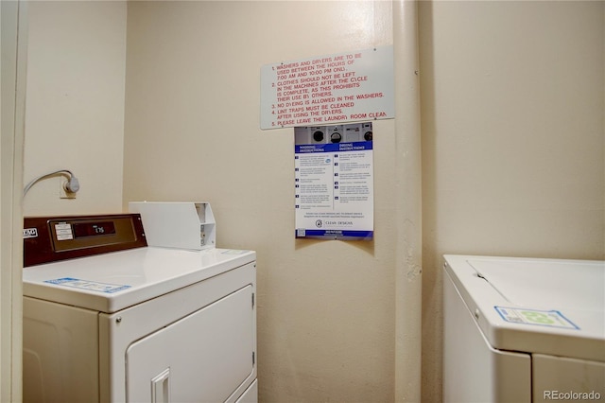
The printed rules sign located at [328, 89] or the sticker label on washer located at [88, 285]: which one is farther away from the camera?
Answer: The printed rules sign
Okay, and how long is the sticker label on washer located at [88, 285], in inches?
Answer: ~7.9 inches
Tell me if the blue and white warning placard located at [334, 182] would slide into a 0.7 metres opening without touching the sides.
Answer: Yes
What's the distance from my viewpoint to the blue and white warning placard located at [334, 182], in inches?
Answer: ~50.0 inches
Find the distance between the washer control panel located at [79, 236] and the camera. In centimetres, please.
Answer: ~116.0 centimetres
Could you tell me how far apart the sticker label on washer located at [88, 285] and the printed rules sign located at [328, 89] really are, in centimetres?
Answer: ~98.6 centimetres
